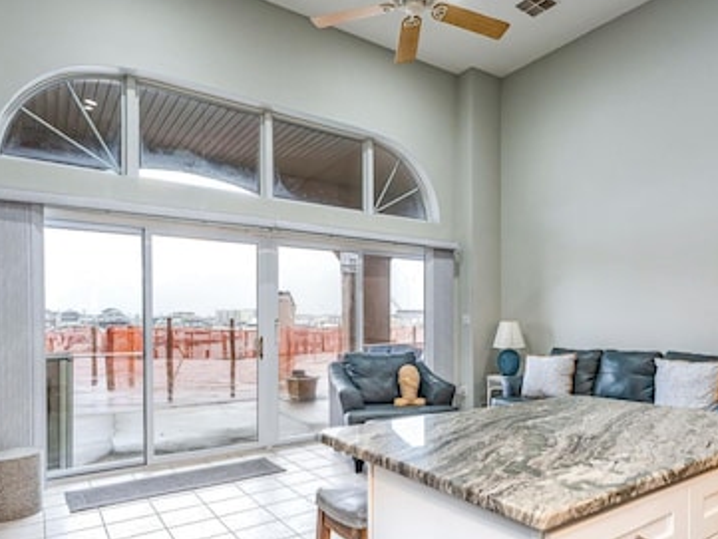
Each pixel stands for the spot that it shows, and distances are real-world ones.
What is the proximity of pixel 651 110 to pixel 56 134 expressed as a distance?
4970 mm

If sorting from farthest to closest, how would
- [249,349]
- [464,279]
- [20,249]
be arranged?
1. [464,279]
2. [249,349]
3. [20,249]

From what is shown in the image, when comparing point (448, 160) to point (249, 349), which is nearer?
point (249, 349)

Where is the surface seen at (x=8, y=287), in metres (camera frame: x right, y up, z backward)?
(-2.34, -0.16, -3.86)

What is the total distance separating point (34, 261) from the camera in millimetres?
3961

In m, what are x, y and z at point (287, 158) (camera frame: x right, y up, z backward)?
(-0.66, 1.05, -5.38)

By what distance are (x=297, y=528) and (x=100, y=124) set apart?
3529mm

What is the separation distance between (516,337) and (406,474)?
4.60 m

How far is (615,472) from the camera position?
1.10 metres

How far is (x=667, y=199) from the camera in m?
4.47

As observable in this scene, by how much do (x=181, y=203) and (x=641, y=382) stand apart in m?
4.11

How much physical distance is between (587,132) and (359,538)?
4815mm

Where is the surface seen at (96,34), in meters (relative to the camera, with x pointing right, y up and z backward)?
(-1.95, 1.74, -4.48)

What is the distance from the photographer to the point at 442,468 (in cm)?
117

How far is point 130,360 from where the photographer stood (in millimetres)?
4497

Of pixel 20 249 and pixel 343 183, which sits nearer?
pixel 20 249

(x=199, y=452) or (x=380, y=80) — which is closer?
(x=199, y=452)

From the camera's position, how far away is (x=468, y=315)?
5937 millimetres

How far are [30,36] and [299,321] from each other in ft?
9.75

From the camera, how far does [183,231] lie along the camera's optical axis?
4.68 meters

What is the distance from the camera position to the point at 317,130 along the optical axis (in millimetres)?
5620

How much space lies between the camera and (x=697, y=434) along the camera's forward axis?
1.40 meters

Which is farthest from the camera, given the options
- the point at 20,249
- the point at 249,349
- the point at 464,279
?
the point at 464,279
